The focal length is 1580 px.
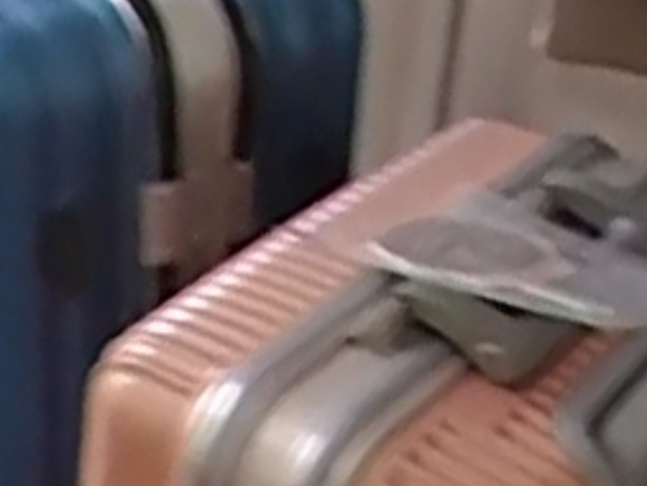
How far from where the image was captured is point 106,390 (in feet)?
2.47

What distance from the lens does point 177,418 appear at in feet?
2.37

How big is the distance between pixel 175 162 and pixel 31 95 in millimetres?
101

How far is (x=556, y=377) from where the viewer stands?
2.344 ft

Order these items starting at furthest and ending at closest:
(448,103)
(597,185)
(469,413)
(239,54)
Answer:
1. (448,103)
2. (239,54)
3. (597,185)
4. (469,413)

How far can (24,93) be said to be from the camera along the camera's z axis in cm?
90.4

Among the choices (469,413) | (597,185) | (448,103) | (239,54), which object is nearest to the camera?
(469,413)

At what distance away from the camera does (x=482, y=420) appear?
2.304 feet

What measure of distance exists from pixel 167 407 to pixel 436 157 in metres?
0.29

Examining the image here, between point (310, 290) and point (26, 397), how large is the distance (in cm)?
30.5

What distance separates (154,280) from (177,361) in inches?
10.21

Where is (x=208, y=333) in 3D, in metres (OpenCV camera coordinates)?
(-0.055, 0.043, 0.754)

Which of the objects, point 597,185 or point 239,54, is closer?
point 597,185

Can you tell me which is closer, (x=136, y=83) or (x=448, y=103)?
(x=136, y=83)

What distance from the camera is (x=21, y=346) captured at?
0.98 meters

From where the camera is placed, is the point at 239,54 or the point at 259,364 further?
the point at 239,54

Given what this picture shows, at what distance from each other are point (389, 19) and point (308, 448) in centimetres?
85.9

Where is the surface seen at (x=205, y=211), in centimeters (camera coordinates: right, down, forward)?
(-7.4, -2.0, 99.0)

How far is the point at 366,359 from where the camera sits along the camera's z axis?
2.402 ft

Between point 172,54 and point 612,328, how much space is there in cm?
34.4

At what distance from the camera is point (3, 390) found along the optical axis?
1010 mm

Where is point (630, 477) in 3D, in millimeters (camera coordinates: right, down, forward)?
(139, 107, 728)

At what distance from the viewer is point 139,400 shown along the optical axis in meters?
0.74
